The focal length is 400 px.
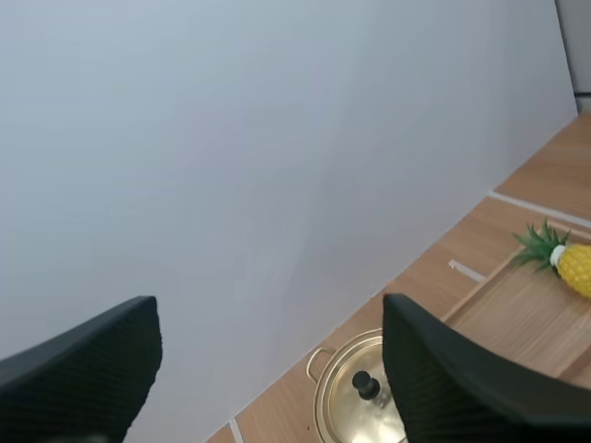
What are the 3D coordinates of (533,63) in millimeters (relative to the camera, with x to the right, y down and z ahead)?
(417, -277, 660)

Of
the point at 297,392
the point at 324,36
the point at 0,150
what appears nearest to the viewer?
the point at 0,150

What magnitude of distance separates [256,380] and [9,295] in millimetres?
372

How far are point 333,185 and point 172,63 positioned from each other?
27.2 centimetres

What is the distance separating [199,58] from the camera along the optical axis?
18.01 inches

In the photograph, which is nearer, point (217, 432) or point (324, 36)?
point (324, 36)

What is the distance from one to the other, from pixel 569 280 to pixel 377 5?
0.433m

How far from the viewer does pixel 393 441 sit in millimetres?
421

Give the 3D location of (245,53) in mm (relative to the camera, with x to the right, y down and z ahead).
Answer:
(-60, -205, 475)

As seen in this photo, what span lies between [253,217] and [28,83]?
0.959 ft

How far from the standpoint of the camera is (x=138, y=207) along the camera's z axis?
1.605 feet

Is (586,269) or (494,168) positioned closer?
(586,269)

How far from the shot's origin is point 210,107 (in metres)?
0.481

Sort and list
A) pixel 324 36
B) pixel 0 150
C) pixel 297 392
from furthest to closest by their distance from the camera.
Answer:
pixel 297 392, pixel 324 36, pixel 0 150

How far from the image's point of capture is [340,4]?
1.638 feet

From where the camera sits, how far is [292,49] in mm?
495

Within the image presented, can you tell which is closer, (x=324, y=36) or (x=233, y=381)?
(x=324, y=36)

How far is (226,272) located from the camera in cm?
56.7

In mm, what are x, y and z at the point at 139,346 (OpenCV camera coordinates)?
(-42, 34, 108)

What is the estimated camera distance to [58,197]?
0.452 metres

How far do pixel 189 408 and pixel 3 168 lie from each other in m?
0.427

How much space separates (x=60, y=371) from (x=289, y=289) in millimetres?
550

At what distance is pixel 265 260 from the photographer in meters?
0.585
